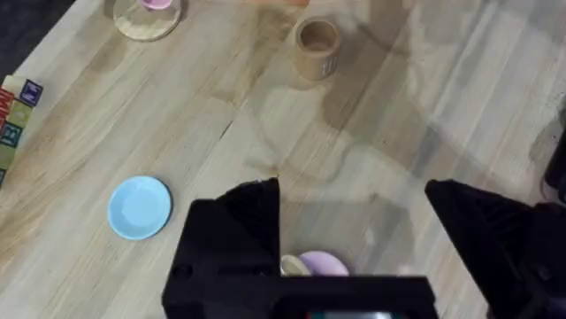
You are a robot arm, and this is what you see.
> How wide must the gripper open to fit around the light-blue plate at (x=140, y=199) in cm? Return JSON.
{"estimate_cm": 7.8}
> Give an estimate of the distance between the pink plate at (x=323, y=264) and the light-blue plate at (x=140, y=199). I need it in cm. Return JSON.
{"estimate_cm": 24.0}
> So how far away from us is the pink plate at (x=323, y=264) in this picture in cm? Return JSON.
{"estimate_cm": 37.7}
